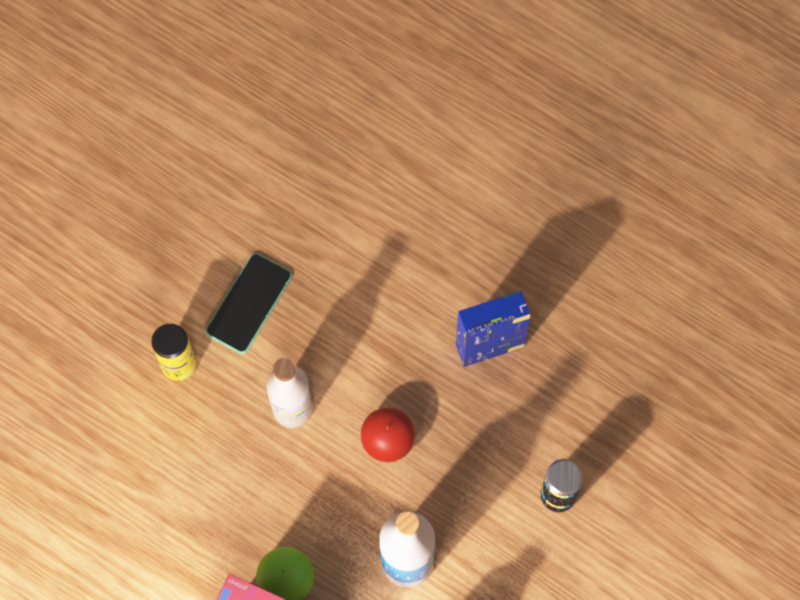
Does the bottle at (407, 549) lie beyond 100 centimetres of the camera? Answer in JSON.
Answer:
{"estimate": true}
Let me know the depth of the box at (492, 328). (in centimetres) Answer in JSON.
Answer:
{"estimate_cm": 296}
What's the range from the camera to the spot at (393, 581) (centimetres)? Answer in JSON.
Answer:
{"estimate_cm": 300}
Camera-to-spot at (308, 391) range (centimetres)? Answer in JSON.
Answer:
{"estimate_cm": 298}
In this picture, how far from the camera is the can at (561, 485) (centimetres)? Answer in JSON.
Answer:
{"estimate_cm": 292}
